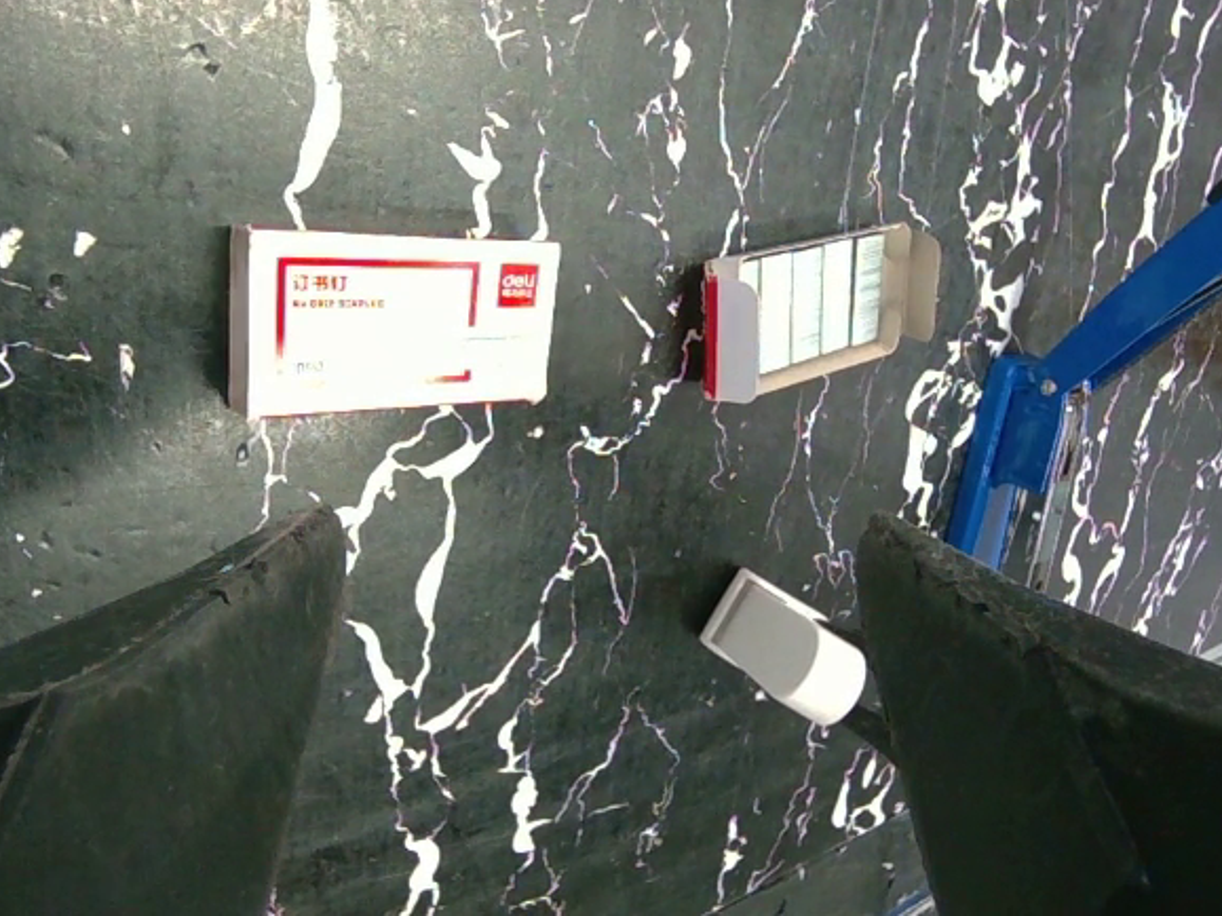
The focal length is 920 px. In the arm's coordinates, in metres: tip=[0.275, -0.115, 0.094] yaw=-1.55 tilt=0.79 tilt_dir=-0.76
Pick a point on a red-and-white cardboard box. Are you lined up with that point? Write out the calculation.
Red-and-white cardboard box: pixel (383, 323)
Going straight down, the gripper lands at: (424, 413)
Offset right in the picture ≈ -0.008 m
Offset up in the picture ≈ 0.022 m
Picture right, in the arm's axes = (cos(yaw), sin(yaw)) = (cos(-1.55), sin(-1.55)) = (0.021, -1.000)
Picture up, in the arm's axes = (-sin(yaw), cos(yaw)) = (1.000, 0.021)
Move = offset right * picture right + offset up * picture up = -0.008 * (0.021, -1.000) + 0.022 * (1.000, 0.021) = (0.022, 0.008) m
New position = tip + move = (0.275, -0.115) + (0.022, 0.008) = (0.297, -0.107) m
Length of the move = sqrt(0.022^2 + 0.008^2) = 0.023 m
Lined up (within 0.02 m)? 0.023 >= 0.02, so no
